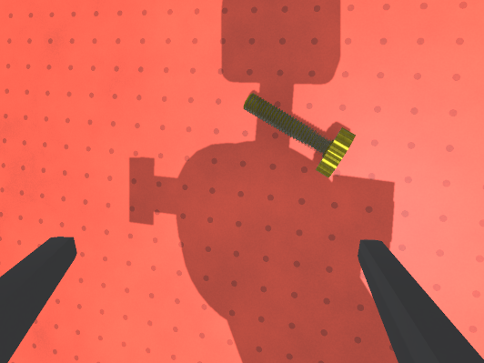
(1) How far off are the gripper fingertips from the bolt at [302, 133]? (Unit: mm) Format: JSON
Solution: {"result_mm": 71}
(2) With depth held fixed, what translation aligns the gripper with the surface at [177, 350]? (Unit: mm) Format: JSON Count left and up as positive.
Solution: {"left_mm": 32, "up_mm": -111}
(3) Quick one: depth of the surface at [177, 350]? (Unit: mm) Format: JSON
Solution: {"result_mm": 184}
